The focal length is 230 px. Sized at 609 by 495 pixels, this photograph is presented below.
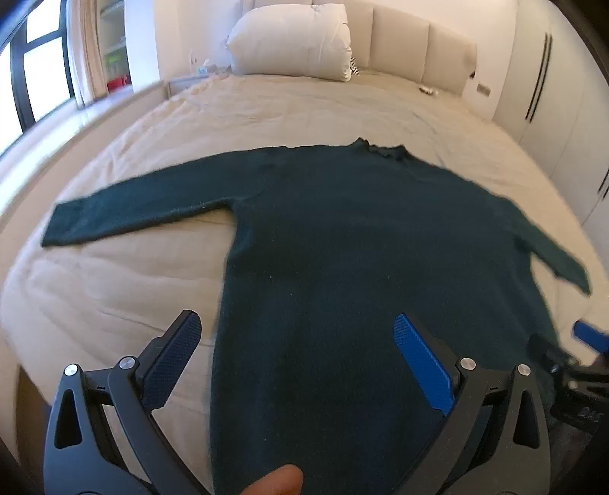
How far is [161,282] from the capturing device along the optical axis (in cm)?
26.6

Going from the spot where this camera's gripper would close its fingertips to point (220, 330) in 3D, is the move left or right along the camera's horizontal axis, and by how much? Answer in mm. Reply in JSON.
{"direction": "left", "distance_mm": 82}

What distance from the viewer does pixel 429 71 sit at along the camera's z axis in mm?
1366

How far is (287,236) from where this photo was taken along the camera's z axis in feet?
0.992

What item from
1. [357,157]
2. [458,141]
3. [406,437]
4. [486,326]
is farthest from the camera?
[458,141]

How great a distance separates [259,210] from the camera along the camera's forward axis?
1.079 ft

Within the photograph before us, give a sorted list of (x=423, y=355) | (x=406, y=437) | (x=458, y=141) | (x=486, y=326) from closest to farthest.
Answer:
(x=423, y=355)
(x=406, y=437)
(x=486, y=326)
(x=458, y=141)

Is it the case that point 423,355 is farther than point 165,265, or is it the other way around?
point 165,265

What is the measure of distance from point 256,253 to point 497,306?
341 millimetres

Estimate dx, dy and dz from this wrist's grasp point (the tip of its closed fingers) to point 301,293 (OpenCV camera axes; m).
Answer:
(0.004, 0.014, 0.130)

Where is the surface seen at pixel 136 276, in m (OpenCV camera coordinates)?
(-0.222, 0.037, 0.269)

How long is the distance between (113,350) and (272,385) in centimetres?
19.9

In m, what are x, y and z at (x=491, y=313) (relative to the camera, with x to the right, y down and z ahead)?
(0.260, 0.086, 0.231)

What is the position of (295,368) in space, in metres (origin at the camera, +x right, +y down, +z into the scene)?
(-0.003, 0.113, 0.206)

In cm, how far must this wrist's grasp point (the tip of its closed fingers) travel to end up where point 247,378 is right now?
12.2

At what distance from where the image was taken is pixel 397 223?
1.069ft

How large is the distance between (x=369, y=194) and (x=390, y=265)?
0.455 feet

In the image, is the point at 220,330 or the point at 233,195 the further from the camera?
the point at 233,195

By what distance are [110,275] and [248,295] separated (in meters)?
0.222

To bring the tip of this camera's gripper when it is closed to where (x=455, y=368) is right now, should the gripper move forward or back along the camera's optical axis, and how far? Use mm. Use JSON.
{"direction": "back", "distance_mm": 63}

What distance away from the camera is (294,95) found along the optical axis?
0.797 m

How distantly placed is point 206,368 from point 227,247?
158mm

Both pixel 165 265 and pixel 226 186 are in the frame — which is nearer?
pixel 165 265

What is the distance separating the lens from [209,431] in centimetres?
16.3

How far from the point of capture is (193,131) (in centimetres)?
56.1

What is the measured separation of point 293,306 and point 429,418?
194 mm

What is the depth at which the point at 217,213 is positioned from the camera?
0.345 meters
